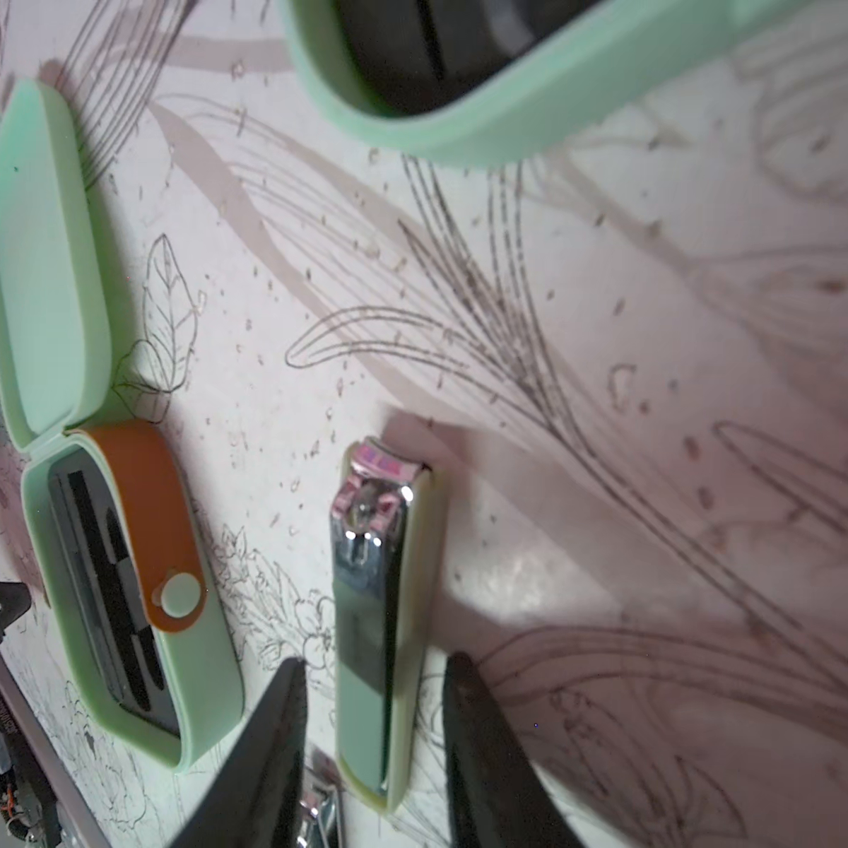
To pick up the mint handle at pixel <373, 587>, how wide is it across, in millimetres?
19 millimetres
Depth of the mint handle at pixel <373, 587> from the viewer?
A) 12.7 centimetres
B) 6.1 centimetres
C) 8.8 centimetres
C
